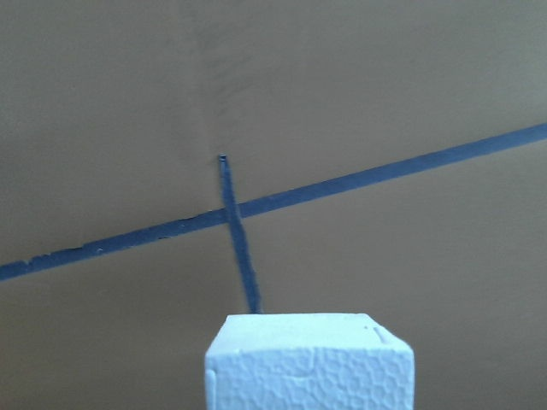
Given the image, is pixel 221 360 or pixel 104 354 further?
pixel 104 354

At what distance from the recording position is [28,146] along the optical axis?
25.4cm

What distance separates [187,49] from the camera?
25.5 cm

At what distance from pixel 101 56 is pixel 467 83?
23.6 centimetres

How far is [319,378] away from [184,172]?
187 mm

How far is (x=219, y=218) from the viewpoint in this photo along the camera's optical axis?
25.5 centimetres

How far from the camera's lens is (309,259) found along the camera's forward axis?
0.837 ft

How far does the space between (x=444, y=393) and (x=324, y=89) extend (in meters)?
0.211

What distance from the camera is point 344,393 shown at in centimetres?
9.1

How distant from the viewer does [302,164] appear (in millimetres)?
256

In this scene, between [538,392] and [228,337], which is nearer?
[228,337]

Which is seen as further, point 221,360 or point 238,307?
point 238,307

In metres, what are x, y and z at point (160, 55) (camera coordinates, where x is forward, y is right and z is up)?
(0.255, -0.073, 0.097)

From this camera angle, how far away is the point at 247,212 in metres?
0.255

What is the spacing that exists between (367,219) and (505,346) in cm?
12.1

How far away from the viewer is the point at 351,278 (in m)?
0.255

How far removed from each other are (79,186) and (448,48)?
0.832ft

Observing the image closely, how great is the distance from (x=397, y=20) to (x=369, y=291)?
0.576ft

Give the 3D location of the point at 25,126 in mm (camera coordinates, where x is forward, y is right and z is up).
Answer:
(254, -159, 52)

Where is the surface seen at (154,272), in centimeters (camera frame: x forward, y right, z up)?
(25.4, -7.6, -4.2)

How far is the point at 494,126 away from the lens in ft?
0.843
